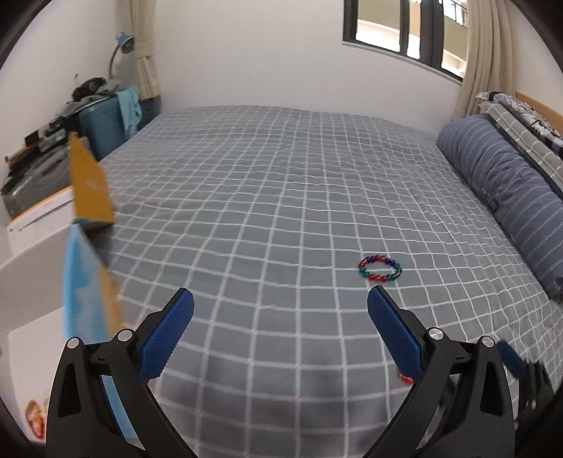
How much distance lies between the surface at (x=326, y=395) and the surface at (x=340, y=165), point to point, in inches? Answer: Estimated: 23.0 in.
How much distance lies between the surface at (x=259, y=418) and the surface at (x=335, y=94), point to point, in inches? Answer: Estimated: 44.5 in.
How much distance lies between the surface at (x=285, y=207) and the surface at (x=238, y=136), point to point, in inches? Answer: Estimated: 19.0 in.
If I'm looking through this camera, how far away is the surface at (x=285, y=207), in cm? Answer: Looks like 42.8 cm.
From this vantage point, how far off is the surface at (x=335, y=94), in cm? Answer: Approximately 86.0 cm.
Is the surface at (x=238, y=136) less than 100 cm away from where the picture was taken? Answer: yes
